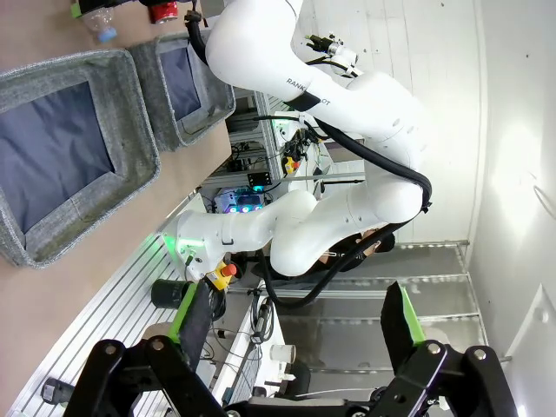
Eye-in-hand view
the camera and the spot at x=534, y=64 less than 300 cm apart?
Yes
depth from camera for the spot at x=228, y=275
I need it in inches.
About 40.0 in
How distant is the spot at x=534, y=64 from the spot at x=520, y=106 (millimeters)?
About 421 mm
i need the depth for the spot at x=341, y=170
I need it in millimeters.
About 3113 mm
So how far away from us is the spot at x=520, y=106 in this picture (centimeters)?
About 185.3 cm
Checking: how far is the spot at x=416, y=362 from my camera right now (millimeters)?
About 87 mm
